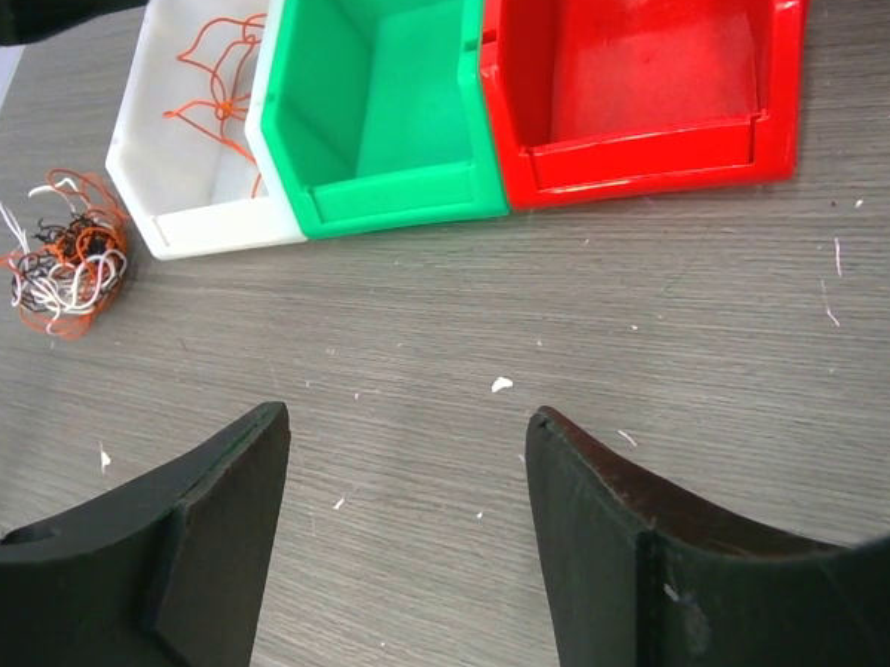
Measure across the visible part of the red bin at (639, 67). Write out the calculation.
True span ~ 12.1 cm
Opposite edges: (485, 93), (798, 93)
Apparent span = 798 - 485 = 313 px
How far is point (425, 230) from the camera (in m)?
0.362
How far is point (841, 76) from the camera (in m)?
0.284
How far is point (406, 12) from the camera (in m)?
0.414
